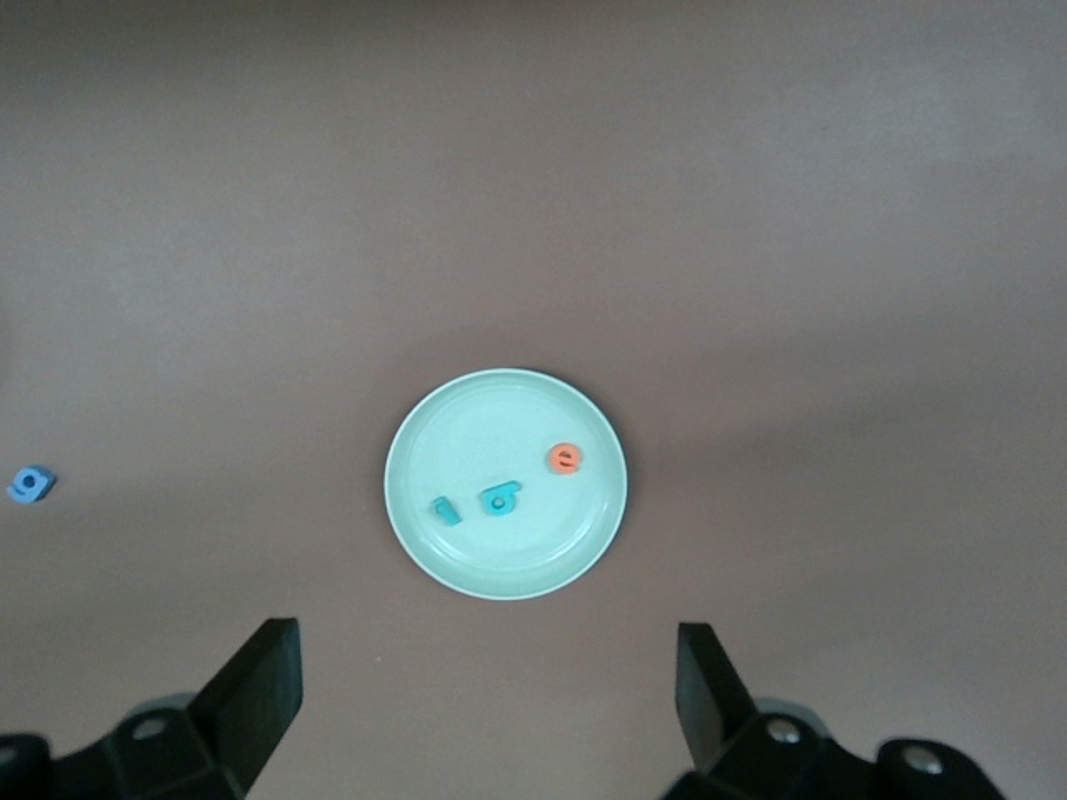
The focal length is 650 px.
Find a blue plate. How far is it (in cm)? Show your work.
Position in the image: (505, 467)
Edge pixels: (385, 484), (626, 484)
Size in pixels = 626 - 385 = 241 px
Actual size ≈ 19.8 cm
Depth = focal length × actual size / size in pixels = 650 × 19.8 / 241 = 53.4 cm
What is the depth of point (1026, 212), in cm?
52.2
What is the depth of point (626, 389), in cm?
54.0
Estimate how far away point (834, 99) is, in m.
0.503
